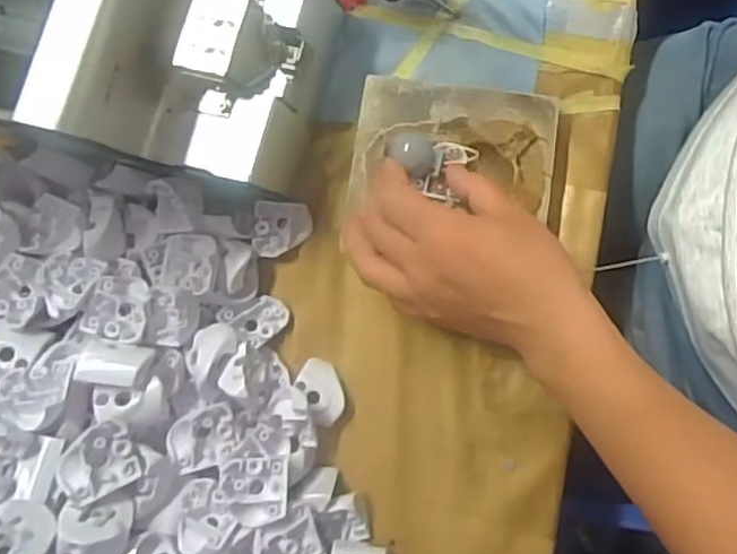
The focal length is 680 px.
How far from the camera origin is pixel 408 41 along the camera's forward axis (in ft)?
1.349

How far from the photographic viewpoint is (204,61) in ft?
1.095

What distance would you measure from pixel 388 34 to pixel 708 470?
0.297 m

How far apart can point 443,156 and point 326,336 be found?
0.422 feet

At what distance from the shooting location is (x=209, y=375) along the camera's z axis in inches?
15.23

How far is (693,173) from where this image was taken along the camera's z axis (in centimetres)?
37.1

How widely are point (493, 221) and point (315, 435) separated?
0.536 feet

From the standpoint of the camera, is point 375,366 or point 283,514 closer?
point 283,514

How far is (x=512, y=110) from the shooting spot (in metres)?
0.375

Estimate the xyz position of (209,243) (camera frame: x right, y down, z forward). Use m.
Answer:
(-0.086, -0.023, 0.414)

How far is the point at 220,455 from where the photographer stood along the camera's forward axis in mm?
405

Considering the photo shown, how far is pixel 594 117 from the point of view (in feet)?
1.271

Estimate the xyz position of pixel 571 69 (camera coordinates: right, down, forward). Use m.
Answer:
(0.125, -0.128, 0.391)

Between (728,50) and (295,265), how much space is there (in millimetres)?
332

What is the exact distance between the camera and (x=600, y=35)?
1.273 ft

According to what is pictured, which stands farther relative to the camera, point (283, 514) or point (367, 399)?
point (367, 399)

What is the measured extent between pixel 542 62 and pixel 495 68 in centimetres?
2.9

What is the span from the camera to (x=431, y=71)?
1.349 feet

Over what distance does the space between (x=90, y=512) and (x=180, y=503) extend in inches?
1.58

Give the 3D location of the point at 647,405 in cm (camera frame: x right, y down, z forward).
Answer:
(12.2, 5.5, 29.2)
